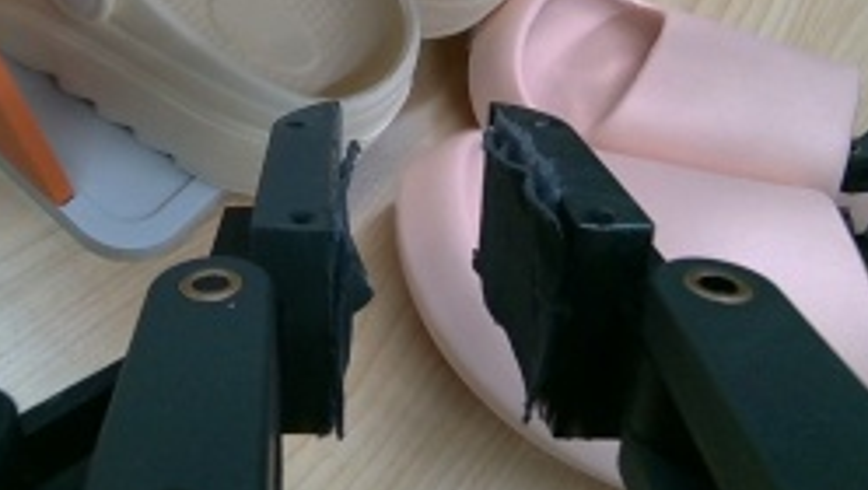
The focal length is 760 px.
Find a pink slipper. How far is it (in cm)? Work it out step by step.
Pixel: (680, 92)
Opposite edges: (474, 39), (851, 117)
Apparent size = √((851 − 474)² + (117 − 39)²) = 385 px
True size ≈ 13.6 cm
Depth = focal length × true size ÷ apparent size = 760 × 13.6 ÷ 385 = 26.8 cm
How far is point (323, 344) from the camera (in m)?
0.08
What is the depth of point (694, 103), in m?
0.27
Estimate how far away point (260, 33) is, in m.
0.25
